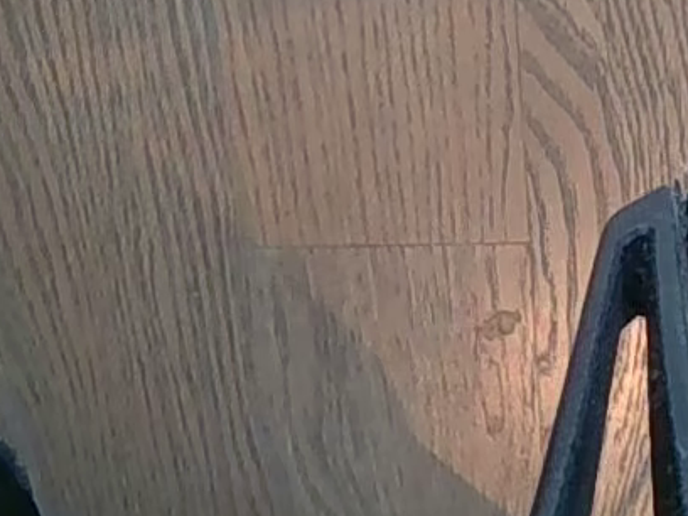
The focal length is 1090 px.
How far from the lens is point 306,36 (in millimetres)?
460

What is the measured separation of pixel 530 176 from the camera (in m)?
0.458

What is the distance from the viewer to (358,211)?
48.5 centimetres

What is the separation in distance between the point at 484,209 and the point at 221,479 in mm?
198

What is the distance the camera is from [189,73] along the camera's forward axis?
479 millimetres

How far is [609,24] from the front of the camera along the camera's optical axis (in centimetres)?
42.4

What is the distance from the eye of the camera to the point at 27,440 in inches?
22.73

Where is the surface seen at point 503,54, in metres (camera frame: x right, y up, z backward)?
(0.065, 0.082, -0.440)

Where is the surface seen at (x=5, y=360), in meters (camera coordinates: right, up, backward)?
(-0.153, -0.049, -0.560)

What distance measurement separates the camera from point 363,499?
1.789ft

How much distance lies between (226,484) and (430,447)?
0.346 ft

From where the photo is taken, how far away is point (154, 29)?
0.475 metres

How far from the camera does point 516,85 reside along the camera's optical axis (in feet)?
1.456

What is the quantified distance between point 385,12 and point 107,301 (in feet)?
0.625

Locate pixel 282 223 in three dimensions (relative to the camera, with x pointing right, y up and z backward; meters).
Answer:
(-0.024, 0.014, -0.496)

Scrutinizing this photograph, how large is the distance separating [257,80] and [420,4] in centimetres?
7.7

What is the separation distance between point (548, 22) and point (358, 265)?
0.139 m
